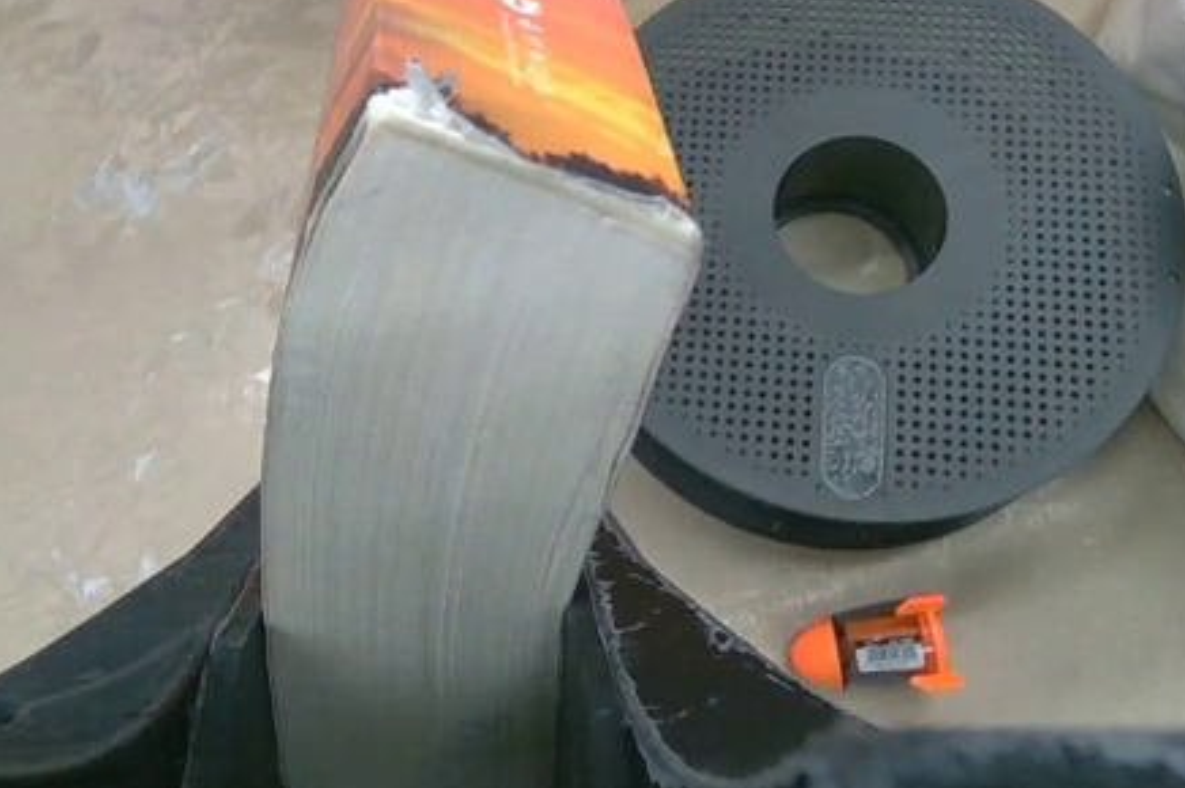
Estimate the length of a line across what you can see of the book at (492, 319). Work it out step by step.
Real size ≈ 2.8 cm
Endpoints: (293, 285), (665, 350)
Size in the image = √((665 − 293)² + (350 − 285)²) = 378 px
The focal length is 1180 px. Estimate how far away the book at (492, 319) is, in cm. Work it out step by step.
Depth = focal length × real size ÷ size in the image = 1180 × 2.8 ÷ 378 = 8.7 cm
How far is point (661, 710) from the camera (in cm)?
7.3
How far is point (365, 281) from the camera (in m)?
0.09
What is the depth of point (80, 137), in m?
0.50
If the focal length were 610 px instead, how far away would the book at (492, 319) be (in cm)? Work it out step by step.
Depth = focal length × real size ÷ size in the image = 610 × 2.8 ÷ 378 = 4.5 cm
